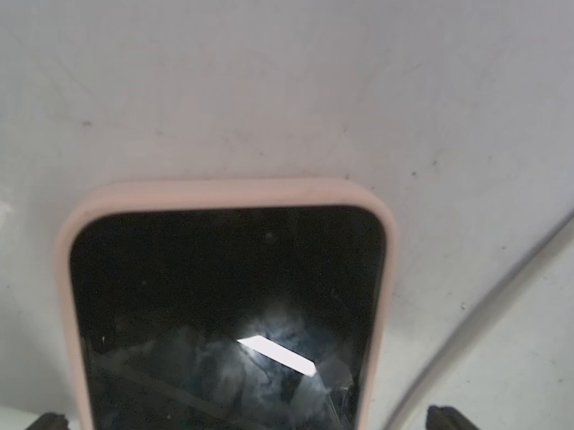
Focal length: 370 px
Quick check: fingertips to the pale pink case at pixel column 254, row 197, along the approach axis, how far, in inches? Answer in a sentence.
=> The forward offset of the pale pink case at pixel column 254, row 197 from the gripper's fingertips along the gripper's axis is 0.5 inches.
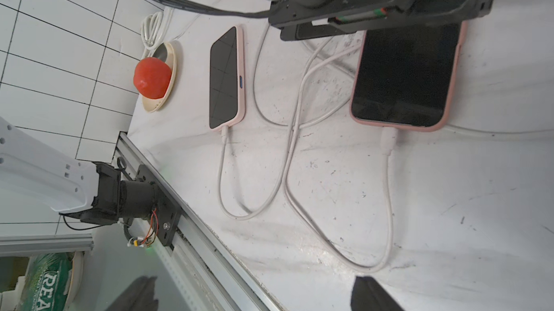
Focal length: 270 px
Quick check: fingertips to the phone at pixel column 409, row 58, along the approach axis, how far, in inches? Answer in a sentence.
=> The forward offset of the phone at pixel column 409, row 58 from the gripper's fingertips along the gripper's axis is 6.5 inches.
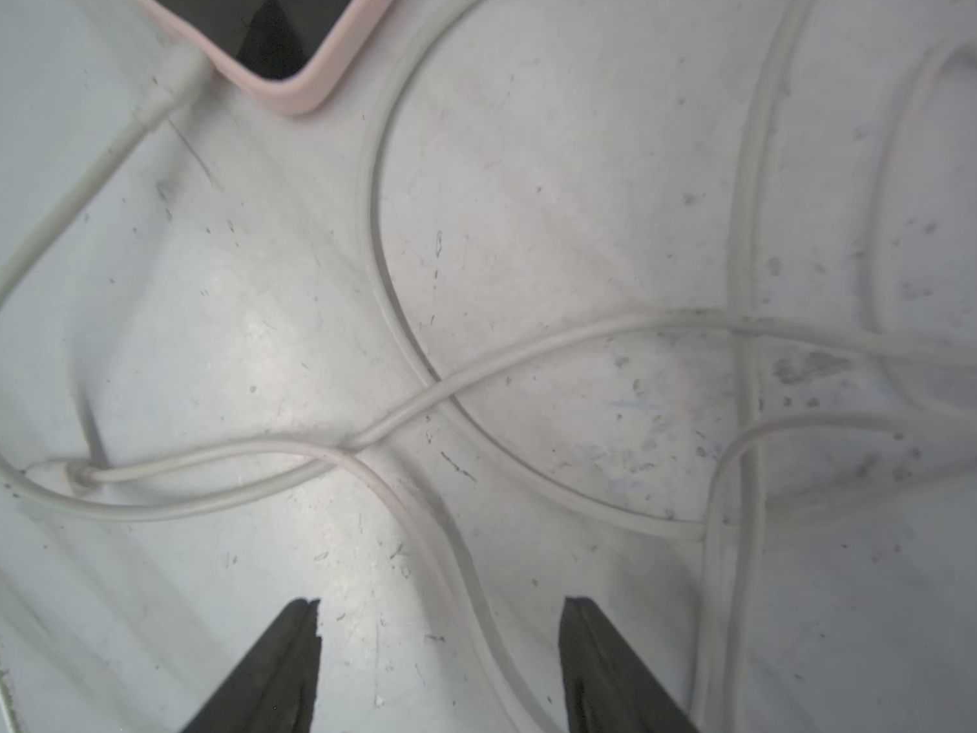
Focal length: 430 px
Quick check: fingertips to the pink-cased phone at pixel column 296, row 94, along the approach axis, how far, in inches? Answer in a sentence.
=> The forward offset of the pink-cased phone at pixel column 296, row 94 from the gripper's fingertips along the gripper's axis is 3.4 inches.
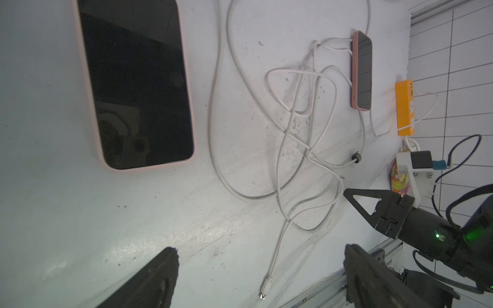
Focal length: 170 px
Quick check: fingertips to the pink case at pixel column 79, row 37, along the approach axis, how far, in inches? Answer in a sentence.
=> The forward offset of the pink case at pixel column 79, row 37 from the gripper's fingertips along the gripper's axis is 3.5 inches.
